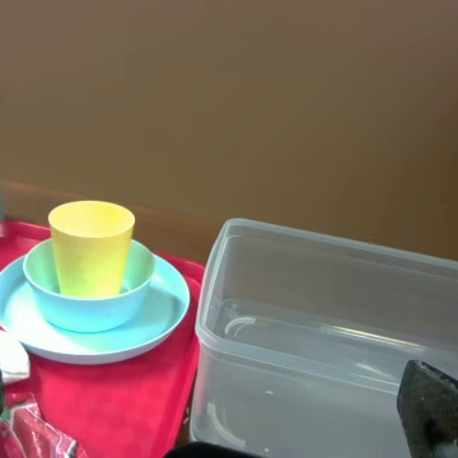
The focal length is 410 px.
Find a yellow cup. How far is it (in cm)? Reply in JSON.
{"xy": [90, 223], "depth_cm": 37.9}
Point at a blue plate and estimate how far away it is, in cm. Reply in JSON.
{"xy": [112, 345], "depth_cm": 34.7}
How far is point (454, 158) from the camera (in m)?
0.538
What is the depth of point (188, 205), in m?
0.636
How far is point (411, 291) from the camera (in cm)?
39.0
